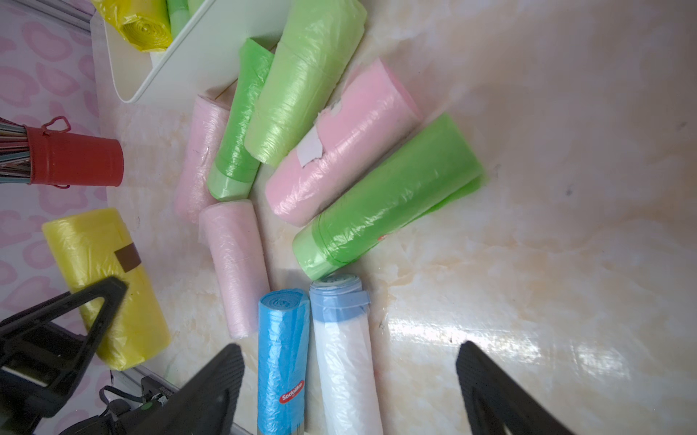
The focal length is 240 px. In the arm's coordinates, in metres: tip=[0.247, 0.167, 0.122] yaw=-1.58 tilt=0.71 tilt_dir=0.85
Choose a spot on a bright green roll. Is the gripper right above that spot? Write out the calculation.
Bright green roll: pixel (323, 32)
Going straight down, the gripper lands at: (424, 286)
Error right in the image ≈ -0.061 m
Error up in the image ≈ 0.172 m
Image right, in the arm's axes = (cos(yaw), sin(yaw)) = (cos(-1.58), sin(-1.58)) = (-0.009, -1.000)
Image up, in the arm's axes = (-sin(yaw), cos(yaw)) = (1.000, -0.009)
Move = error right × image right + error up × image up = -0.061 × (-0.009, -1.000) + 0.172 × (1.000, -0.009) = (0.173, 0.059) m
Goal = tip + move = (0.247, 0.167) + (0.173, 0.059) = (0.420, 0.226) m
Length of the move = √(0.173² + 0.059²) = 0.183 m
Lined up (within 0.02 m)? 0.183 ≥ 0.02, so no
